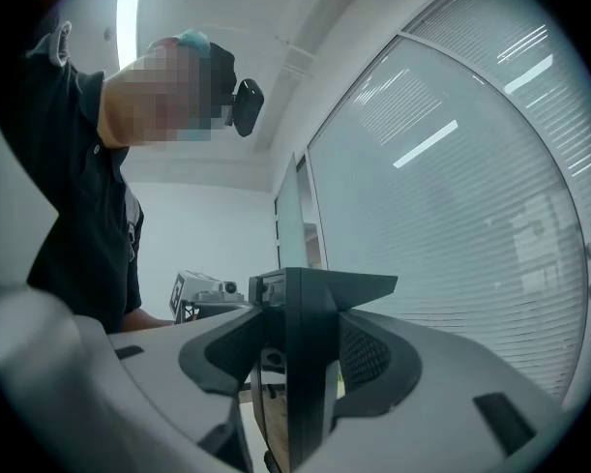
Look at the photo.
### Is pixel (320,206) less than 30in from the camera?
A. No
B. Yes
A

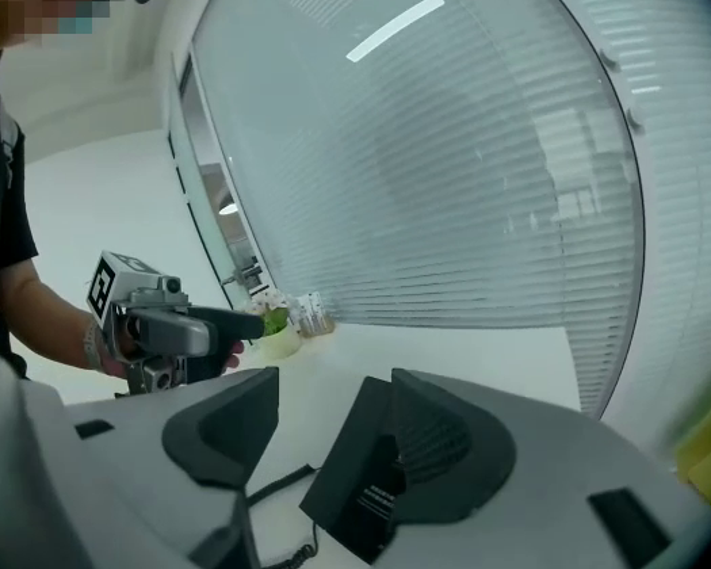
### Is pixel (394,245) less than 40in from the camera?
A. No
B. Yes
B

